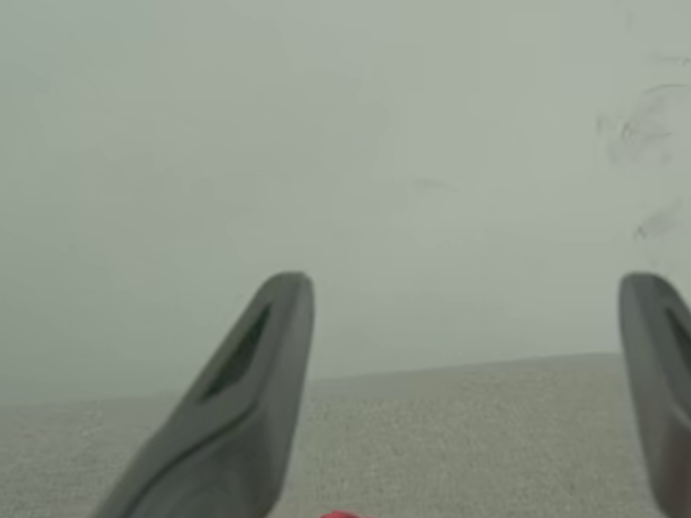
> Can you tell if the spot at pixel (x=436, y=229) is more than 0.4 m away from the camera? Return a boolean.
True
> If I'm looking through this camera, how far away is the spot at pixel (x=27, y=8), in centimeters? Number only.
57.4
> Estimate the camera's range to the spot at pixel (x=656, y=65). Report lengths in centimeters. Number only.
60.1
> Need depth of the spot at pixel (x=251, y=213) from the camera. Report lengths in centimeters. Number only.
63.5
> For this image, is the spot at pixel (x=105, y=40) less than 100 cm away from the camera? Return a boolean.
True
